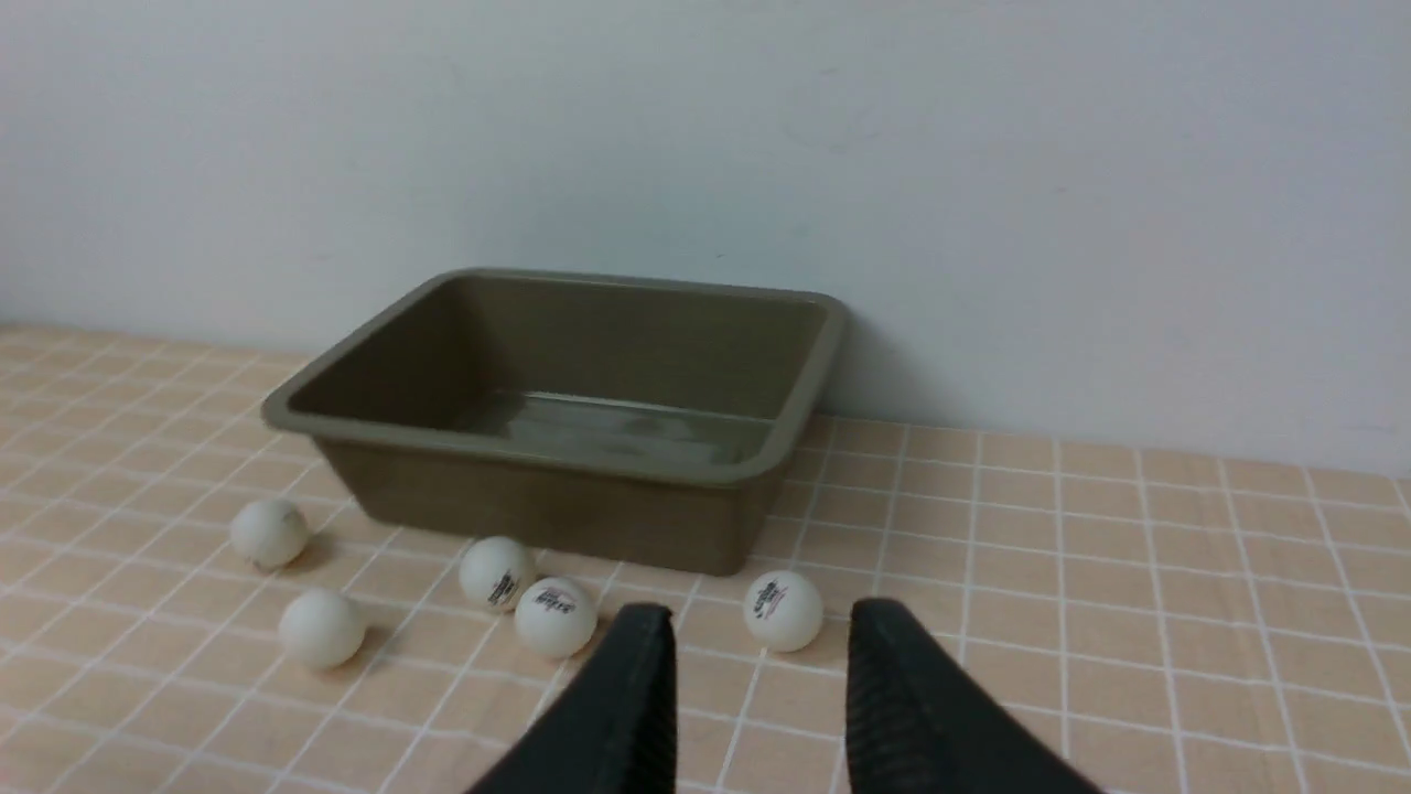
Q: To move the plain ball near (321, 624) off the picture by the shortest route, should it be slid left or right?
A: Left
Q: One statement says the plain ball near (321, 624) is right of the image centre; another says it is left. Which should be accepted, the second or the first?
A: The second
